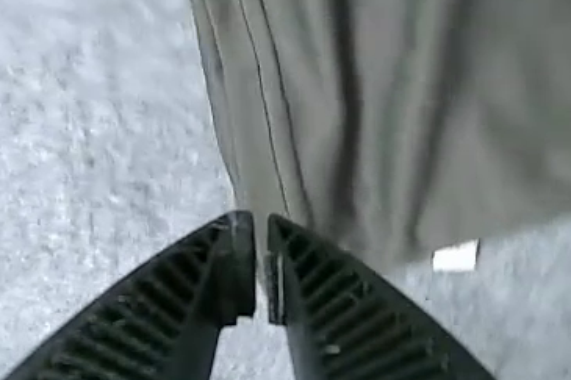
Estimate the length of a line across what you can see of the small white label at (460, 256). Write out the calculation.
Actual size ≈ 1.5 cm
Edge pixels: (432, 256), (476, 256)
Apparent size = 476 − 432 = 44 px
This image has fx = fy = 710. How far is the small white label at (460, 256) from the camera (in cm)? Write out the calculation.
Distance = focal length × actual size / apparent size = 710 × 1.5 / 44 = 24.2 cm
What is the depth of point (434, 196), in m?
0.24
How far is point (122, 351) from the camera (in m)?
0.09
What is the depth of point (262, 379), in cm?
25.2
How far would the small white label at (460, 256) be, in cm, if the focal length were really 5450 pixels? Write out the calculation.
Distance = focal length × actual size / apparent size = 5450 × 1.5 / 44 = 185.8 cm
